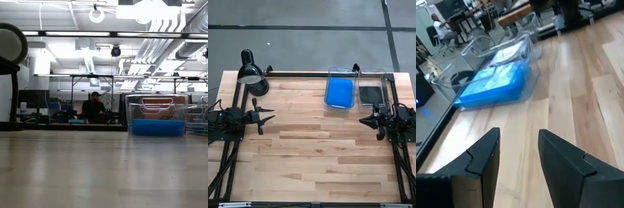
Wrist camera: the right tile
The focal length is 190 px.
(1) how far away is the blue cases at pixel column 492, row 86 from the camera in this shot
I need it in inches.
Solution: 18.8 inches
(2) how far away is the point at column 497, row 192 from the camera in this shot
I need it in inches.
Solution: 10.8 inches
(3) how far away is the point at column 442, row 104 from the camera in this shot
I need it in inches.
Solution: 128.5 inches
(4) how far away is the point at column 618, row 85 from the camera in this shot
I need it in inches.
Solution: 13.6 inches
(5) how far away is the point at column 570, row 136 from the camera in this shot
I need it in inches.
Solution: 12.0 inches
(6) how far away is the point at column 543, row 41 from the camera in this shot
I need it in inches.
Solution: 27.4 inches
